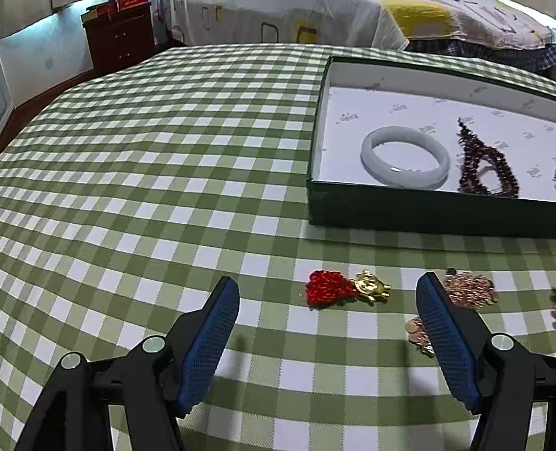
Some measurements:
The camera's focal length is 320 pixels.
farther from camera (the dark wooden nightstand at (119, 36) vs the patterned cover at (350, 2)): dark wooden nightstand
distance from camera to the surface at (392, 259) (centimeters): 17
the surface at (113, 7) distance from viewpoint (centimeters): 142
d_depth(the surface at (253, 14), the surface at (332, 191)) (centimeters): 64
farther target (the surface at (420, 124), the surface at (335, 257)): surface at (420, 124)
